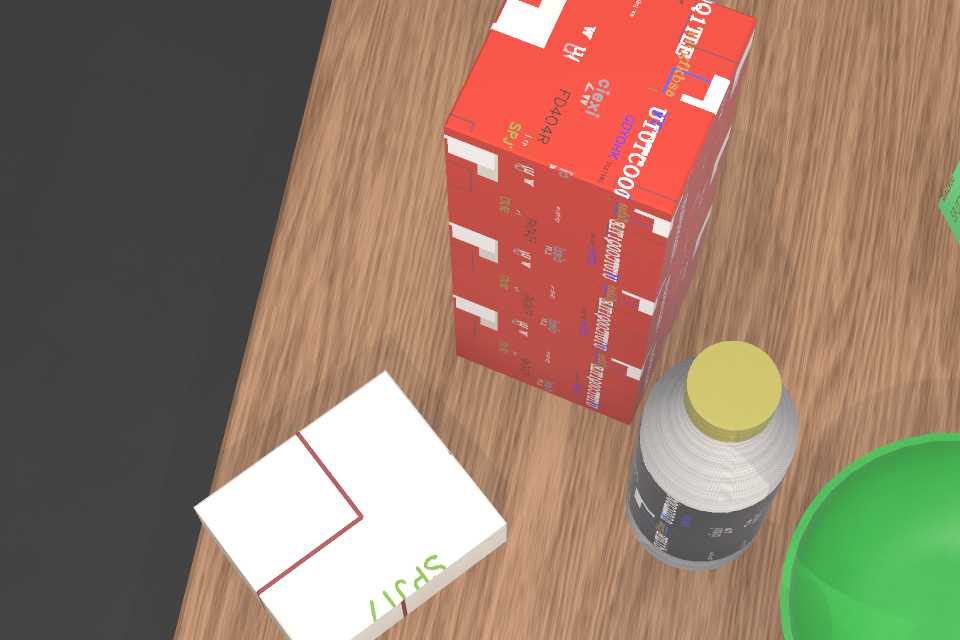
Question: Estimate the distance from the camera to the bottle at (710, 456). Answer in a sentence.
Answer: The camera depth at the bottle at (710, 456) is 67.6 centimeters.

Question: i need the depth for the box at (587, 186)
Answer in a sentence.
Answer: The z-distance from the camera to the box at (587, 186) is 61.6 centimeters.

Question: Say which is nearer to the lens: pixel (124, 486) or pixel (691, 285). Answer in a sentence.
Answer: Checking pixel (124, 486) against pixel (691, 285), the one with less depth is pixel (691, 285).

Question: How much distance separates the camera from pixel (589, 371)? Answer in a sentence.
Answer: The camera sees pixel (589, 371) at a depth of 76.4 centimeters.

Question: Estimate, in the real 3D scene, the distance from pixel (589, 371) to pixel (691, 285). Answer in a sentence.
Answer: Taking depth into account, pixel (589, 371) and pixel (691, 285) are 7.9 centimeters apart.

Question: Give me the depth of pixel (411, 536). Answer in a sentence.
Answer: The camera is separated from pixel (411, 536) by 76.0 centimeters.

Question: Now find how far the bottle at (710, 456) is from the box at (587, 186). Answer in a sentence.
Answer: The actual distance between the box at (587, 186) and the bottle at (710, 456) is close to 11.2 centimeters.

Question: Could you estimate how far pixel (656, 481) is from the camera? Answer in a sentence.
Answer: Along the camera's viewing axis, pixel (656, 481) is 70.6 centimeters out.

